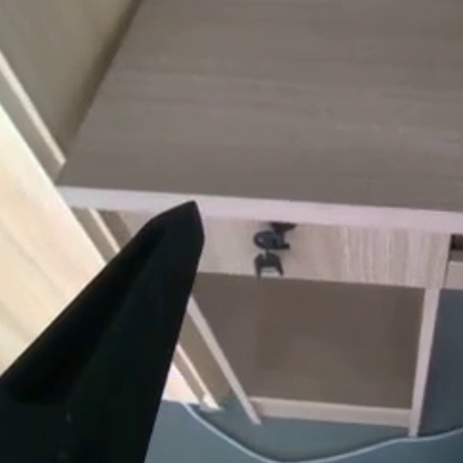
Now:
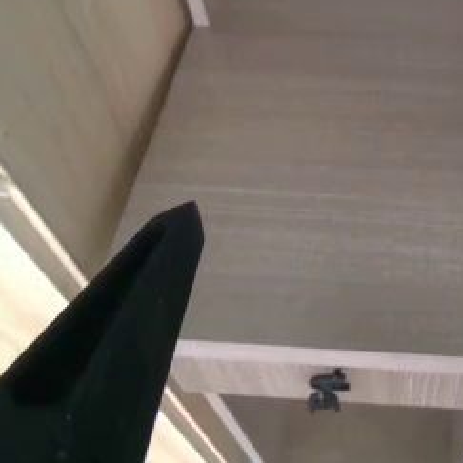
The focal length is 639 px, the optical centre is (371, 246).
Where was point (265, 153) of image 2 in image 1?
[223, 50]
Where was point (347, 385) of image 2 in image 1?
[288, 245]
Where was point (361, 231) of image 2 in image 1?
[302, 111]
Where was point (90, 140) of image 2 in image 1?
[67, 28]
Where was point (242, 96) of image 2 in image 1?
[206, 5]
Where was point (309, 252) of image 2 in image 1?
[256, 126]
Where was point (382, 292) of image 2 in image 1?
[316, 157]
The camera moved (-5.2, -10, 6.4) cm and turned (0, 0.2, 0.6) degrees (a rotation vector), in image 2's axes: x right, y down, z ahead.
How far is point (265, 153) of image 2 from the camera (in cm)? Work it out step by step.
Same point in image 1: (223, 50)
Lens distortion: small
With the camera's turn undone = (223, 50) rotated by (0, -0.2, -0.6) degrees = (219, 51)
Shift in y = 51 − 153 = -102 px
Pixels from centre = 51 − 246 = -195 px
Depth = (focal length × move down − pixels from centre × move ahead) / shift = (639 × (-10) − (-195) × 6.4) / (-102) = (-6390 − (-1248)) / (-102) = -5142 / (-102) = 50.4 cm
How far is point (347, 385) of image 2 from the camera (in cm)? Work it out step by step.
Same point in image 1: (288, 245)
Lens distortion: small
With the camera's turn undone = (288, 245) rotated by (0, -0.2, -0.6) degrees = (286, 246)
Shift in y = 246 − 385 = -139 px
Pixels from centre = 246 − 246 = 0 px
Depth = (focal length × move down − pixels from centre × move ahead) / shift = (639 × (-10) − 0 × 6.4) / (-139) = (-6390 − 0) / (-139) = -6390 / (-139) = 46.0 cm
